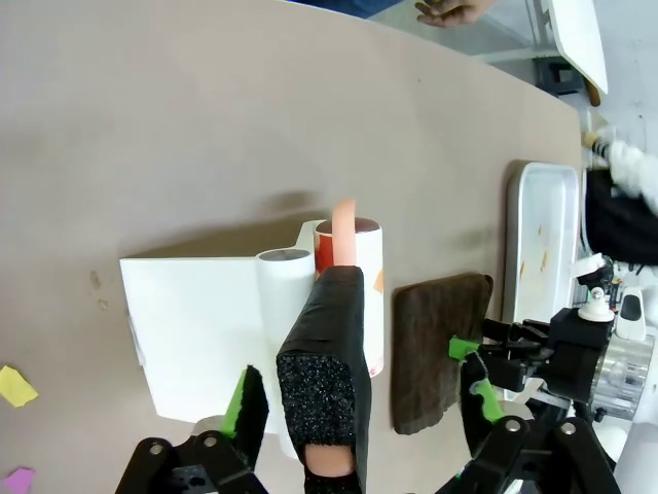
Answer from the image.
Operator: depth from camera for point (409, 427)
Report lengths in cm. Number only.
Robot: 36.0
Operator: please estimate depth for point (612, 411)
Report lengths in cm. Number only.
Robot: 25.2
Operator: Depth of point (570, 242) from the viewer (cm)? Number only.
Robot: 63.6
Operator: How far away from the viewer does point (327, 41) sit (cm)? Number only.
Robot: 24.6
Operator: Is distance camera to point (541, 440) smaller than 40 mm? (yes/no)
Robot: No.
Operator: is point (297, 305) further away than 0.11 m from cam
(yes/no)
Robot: Yes.
